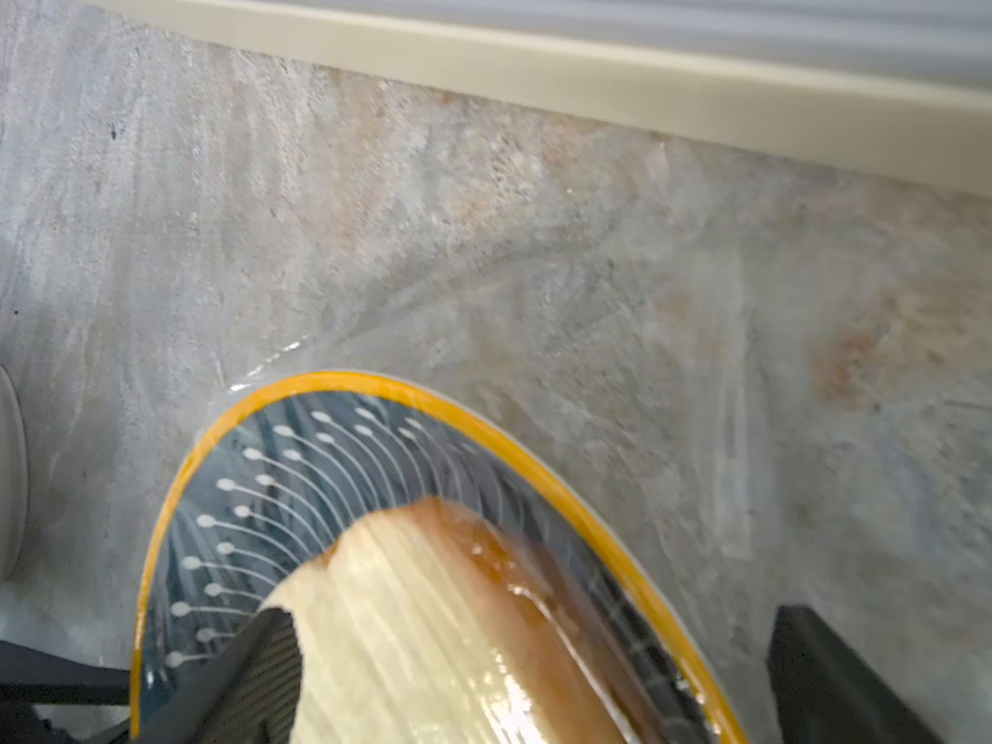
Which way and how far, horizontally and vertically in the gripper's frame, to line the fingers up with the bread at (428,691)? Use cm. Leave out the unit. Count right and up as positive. (-2.4, -3.3)
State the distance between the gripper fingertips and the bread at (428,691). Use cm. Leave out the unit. 4.3
